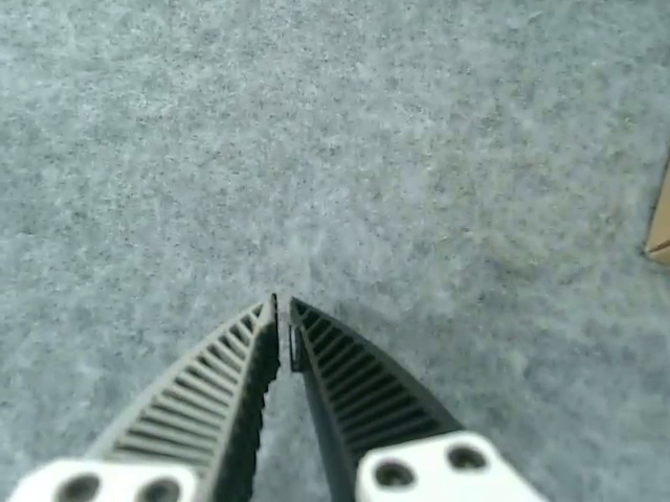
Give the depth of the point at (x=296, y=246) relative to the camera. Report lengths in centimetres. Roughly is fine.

Depth: 17 centimetres.

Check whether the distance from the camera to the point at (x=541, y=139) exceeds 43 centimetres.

No

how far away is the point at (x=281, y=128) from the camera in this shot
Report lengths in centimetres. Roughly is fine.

The point at (x=281, y=128) sits about 18 centimetres away.

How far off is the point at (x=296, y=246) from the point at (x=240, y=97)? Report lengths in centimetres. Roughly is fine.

Roughly 7 centimetres.

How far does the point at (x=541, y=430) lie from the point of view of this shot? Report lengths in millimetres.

It's about 148 millimetres away.

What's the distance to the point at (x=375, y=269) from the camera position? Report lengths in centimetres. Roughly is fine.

Depth: 16 centimetres.

